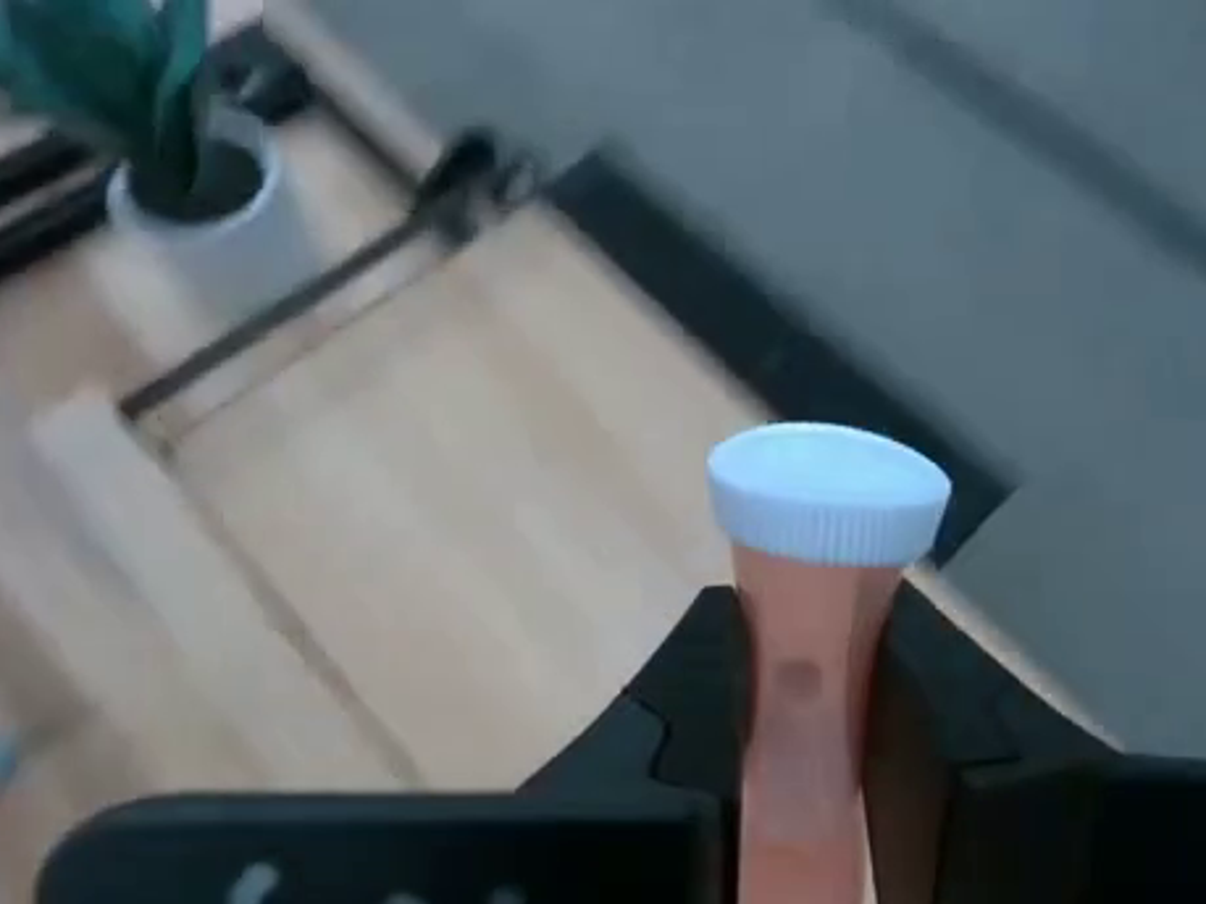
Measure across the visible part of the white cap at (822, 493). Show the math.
Physical span ≈ 2.6 cm
Edge pixels: (708, 479), (947, 509)
Apparent span = √((947 - 708)² + (509 - 479)²) = 241 px
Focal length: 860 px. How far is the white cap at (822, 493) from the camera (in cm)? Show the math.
Depth = focal length · physical span / apparent span = 860 · 2.6 / 241 = 9.3 cm
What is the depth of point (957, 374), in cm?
148.7
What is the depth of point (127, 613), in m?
0.471
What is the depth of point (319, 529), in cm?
34.4
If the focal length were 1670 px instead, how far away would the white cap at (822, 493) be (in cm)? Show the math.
Depth = focal length · physical span / apparent span = 1670 · 2.6 / 241 = 18.0 cm
